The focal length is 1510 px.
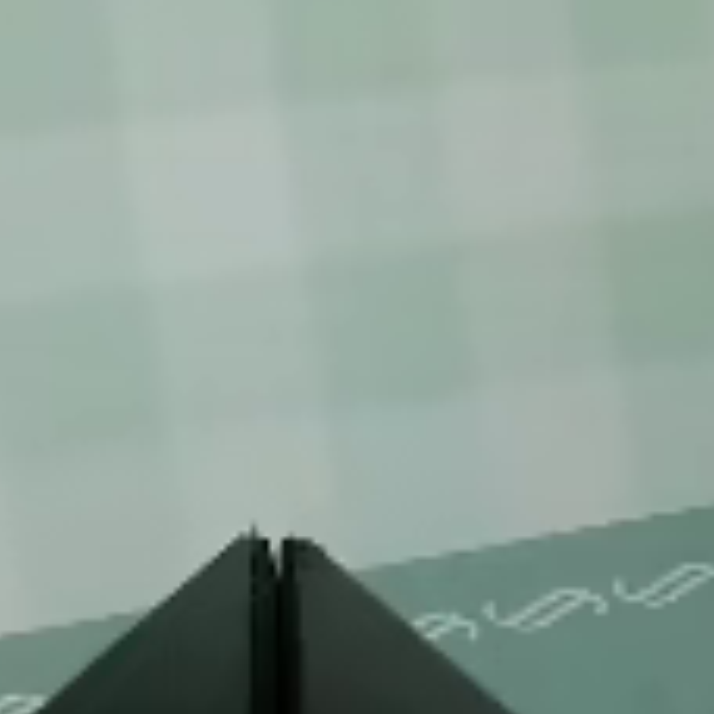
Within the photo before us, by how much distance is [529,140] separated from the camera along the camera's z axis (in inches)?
14.98

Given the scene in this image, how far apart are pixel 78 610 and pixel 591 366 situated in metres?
0.141

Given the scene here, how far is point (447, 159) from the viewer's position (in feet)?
1.232

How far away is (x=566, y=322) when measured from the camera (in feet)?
1.255

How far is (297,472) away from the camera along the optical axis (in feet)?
1.200

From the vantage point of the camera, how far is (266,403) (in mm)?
364

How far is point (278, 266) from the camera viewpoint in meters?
0.365

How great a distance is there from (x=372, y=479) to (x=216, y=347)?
50 millimetres

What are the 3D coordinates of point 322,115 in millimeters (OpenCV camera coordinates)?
(-8, -59, 368)

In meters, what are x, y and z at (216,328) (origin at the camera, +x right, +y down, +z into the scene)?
(-0.034, -0.007, 0.361)

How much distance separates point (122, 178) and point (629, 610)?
0.168 m

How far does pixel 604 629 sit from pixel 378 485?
70 millimetres

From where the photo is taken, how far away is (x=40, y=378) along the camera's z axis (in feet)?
1.152

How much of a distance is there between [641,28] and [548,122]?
0.117 ft

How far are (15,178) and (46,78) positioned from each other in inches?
0.98

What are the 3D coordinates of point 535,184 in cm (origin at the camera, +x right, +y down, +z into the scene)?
(4.5, -4.3, 38.1)

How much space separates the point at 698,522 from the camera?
39.1 cm

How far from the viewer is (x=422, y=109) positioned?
0.374 metres
